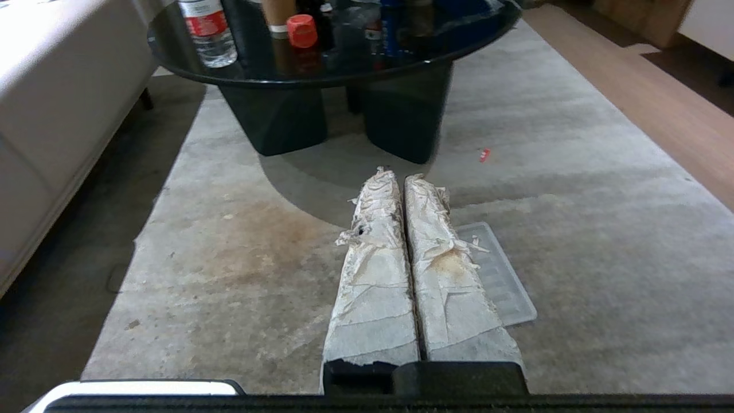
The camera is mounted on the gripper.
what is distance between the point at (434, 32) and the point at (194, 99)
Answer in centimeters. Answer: Approximately 119.0 centimeters.
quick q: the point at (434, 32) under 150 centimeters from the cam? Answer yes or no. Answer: yes
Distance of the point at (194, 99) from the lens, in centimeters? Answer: Looks like 155.6 centimeters.
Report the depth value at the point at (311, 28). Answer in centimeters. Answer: Roughly 71.9 centimeters from the viewpoint.
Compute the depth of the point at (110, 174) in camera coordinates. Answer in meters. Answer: Roughly 1.225 meters from the viewpoint.
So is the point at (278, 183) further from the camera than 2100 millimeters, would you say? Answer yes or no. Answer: no
